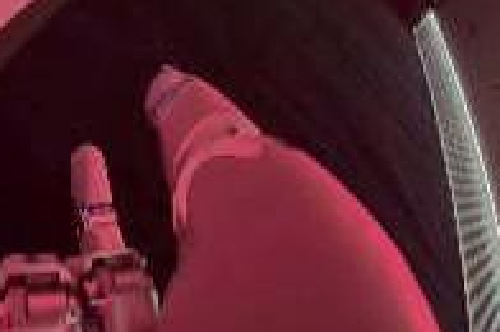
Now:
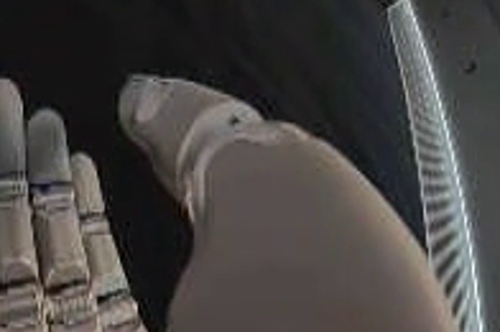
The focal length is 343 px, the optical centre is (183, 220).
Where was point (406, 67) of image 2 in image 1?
[436, 88]
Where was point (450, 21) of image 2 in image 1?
[477, 38]
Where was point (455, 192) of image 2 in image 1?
[489, 215]
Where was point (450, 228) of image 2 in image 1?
[485, 252]
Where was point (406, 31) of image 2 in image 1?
[434, 51]
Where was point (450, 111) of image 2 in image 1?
[481, 130]
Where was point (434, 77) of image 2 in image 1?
[464, 97]
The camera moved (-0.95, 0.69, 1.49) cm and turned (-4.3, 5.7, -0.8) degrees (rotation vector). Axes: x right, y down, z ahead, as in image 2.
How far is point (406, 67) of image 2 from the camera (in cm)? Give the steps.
In image 1: (436, 88)
Lens distortion: too large to triangulate
Depth ≈ 238.6 cm
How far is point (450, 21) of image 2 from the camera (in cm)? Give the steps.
In image 1: (477, 38)
Lens distortion: too large to triangulate
Depth ≈ 202.0 cm
